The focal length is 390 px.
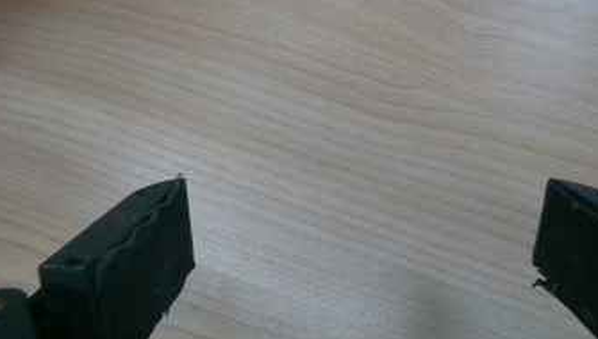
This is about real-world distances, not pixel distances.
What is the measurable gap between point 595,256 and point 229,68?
144 mm

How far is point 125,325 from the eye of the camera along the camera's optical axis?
6.7 cm

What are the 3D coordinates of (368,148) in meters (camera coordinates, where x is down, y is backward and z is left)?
(-0.008, -0.151, -0.028)

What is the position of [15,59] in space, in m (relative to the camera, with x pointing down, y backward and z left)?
(-0.045, -0.166, 0.115)

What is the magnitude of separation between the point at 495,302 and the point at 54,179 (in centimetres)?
15.6

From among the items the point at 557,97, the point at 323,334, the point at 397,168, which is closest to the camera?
the point at 323,334

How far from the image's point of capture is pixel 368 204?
14.0 cm

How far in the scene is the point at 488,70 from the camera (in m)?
0.174

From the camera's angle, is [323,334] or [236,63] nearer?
[323,334]

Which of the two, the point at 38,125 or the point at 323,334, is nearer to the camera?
the point at 323,334

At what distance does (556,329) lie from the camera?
0.121 m

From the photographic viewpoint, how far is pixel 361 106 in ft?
0.530

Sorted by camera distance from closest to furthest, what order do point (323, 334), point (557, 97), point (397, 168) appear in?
point (323, 334) < point (397, 168) < point (557, 97)

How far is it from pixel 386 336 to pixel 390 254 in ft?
0.087

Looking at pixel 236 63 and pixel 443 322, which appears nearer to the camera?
pixel 443 322

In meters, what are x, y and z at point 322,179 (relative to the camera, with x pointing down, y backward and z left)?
(0.004, -0.144, -0.009)

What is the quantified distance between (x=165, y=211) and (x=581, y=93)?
0.187m

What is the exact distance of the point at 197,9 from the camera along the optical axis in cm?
18.5

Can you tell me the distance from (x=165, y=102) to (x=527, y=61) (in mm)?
166

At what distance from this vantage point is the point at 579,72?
6.95 inches

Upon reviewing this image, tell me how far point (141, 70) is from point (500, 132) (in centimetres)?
15.2

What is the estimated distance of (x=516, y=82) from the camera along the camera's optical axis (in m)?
0.171

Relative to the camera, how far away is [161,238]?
0.079 meters
